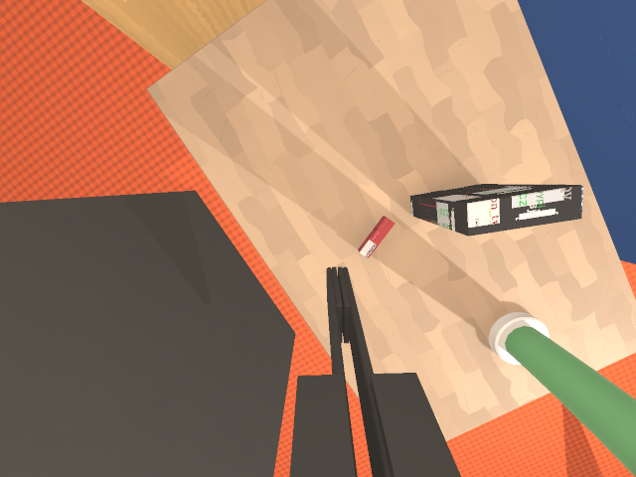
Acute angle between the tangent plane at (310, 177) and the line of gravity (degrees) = 90
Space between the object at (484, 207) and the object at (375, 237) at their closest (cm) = 3
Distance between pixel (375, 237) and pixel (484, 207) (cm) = 17
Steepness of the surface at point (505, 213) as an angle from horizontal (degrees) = 0
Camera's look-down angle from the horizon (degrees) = 78
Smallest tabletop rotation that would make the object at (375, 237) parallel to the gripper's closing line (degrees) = 54
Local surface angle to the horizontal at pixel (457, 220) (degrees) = 90
